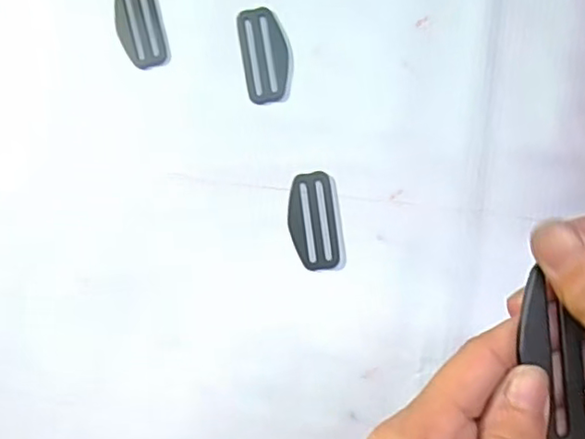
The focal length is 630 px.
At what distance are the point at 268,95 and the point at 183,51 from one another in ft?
0.213

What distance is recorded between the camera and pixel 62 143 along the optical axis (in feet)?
1.382

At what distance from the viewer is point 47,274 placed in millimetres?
413

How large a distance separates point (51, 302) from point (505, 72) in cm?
32.3

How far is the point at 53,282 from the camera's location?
1.356 feet

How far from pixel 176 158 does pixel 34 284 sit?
0.410 ft

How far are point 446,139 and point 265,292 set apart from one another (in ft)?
0.478

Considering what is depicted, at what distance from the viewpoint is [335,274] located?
0.387 meters

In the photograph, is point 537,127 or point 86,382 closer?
point 537,127

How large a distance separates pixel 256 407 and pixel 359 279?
10.0cm

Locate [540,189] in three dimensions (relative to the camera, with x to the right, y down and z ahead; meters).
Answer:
(0.147, -0.018, 0.371)

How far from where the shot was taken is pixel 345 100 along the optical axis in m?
0.393

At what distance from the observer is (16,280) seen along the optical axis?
16.39 inches

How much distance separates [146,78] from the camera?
414 millimetres

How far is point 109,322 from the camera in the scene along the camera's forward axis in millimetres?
410

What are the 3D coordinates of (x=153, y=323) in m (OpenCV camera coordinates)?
(-0.089, 0.067, 0.405)

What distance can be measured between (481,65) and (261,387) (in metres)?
0.238

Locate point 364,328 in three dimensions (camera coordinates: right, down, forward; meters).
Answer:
(0.044, 0.066, 0.382)

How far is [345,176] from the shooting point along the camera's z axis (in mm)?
390
